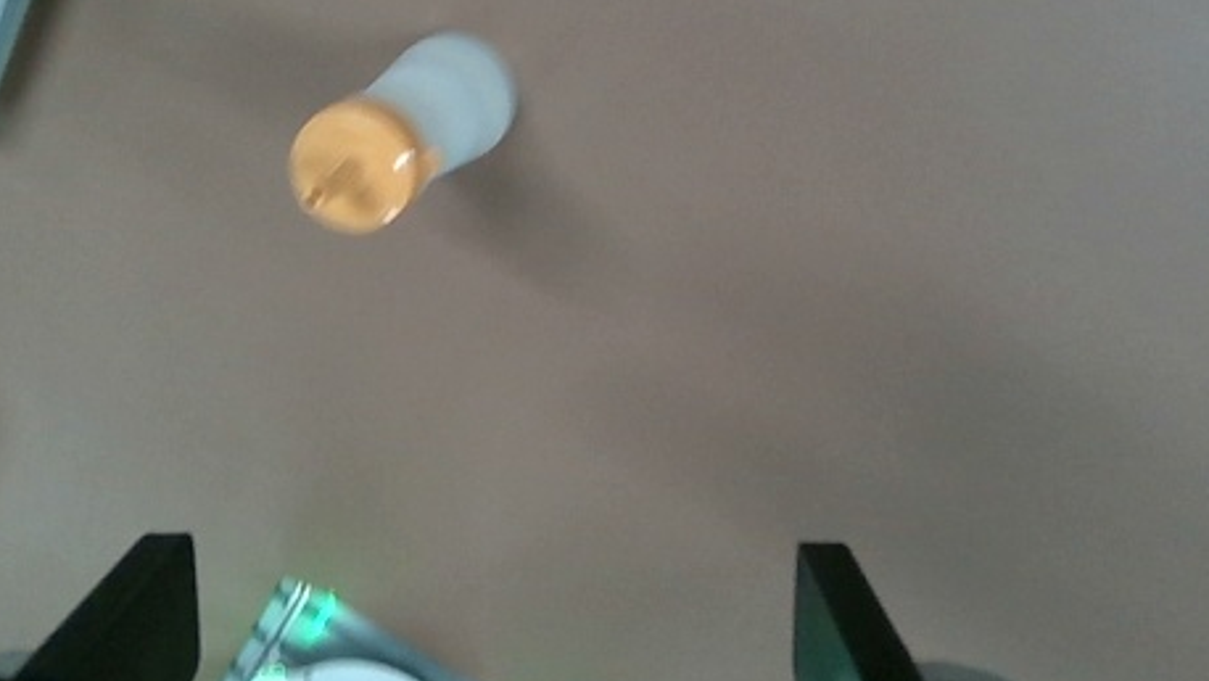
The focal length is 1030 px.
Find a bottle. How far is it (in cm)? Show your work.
Position in the image: (444, 101)
Edges: (370, 89), (433, 177)
Apparent size = sqrt((433 - 370)^2 + (177 - 89)^2) = 108 px
True size ≈ 4.6 cm
Distance = focal length * true size / apparent size = 1030 * 4.6 / 108 = 43.9 cm
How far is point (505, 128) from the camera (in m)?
0.56
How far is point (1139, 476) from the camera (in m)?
0.57
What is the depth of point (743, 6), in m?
0.53
